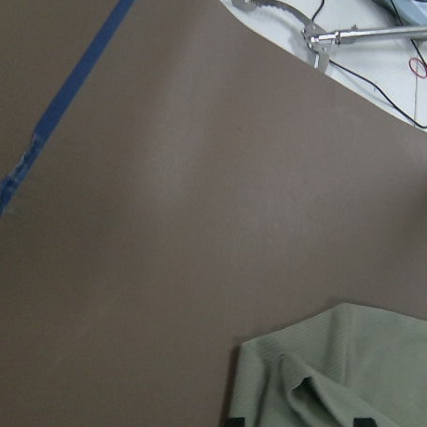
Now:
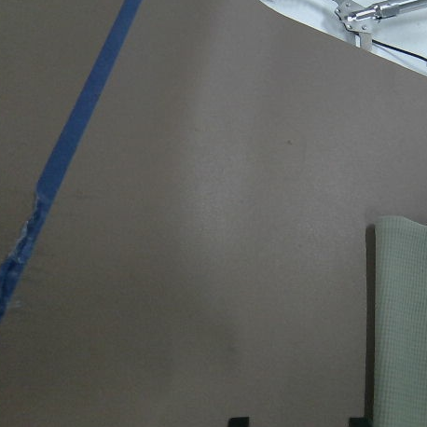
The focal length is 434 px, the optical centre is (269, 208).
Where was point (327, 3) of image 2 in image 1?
[296, 23]
